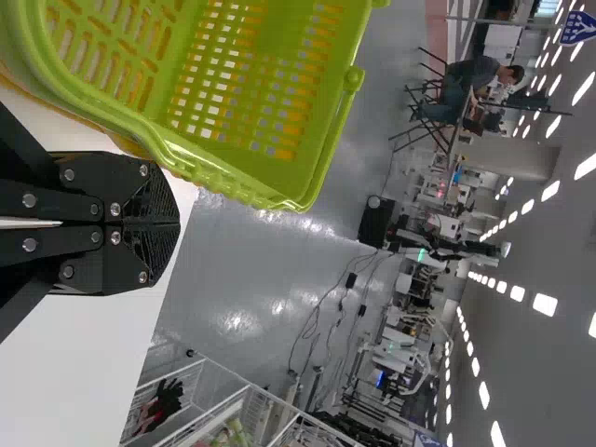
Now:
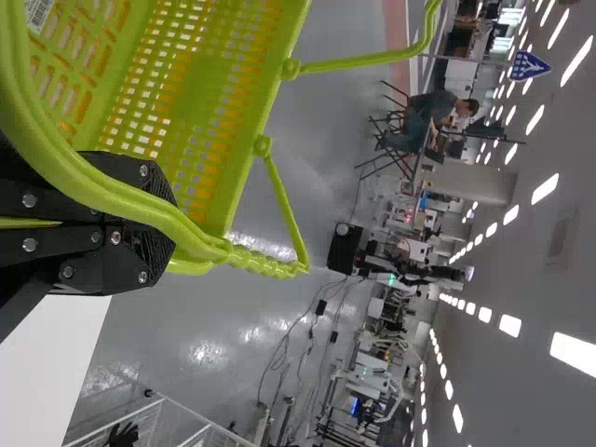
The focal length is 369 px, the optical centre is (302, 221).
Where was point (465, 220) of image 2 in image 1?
[498, 196]
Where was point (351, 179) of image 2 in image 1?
[384, 151]
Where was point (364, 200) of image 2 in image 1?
[397, 173]
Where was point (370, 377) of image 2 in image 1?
[397, 351]
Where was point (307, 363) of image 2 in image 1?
[336, 334]
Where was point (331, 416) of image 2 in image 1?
[357, 387]
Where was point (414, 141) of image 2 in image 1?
[452, 111]
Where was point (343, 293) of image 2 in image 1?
[372, 267]
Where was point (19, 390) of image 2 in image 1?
[104, 326]
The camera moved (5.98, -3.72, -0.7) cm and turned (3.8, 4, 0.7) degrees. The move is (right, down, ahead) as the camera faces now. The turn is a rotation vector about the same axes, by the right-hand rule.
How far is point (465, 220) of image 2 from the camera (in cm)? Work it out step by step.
Match in image 1: (498, 196)
Lens distortion: small
With the camera's turn undone = (498, 196) rotated by (-3.8, -4, -0.7) degrees = (466, 219)
Parallax in x = 466 − 465 = 1 px, too small to triangulate
Estimated depth ≈ 1030.5 cm
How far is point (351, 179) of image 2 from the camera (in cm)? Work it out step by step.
Match in image 1: (384, 151)
Lens distortion: small
With the camera's turn undone = (384, 151) rotated by (-3.8, -4, -0.7) degrees = (356, 176)
Parallax in x = 356 − 351 = 5 px, too small to triangulate
Estimated depth ≈ 455.0 cm
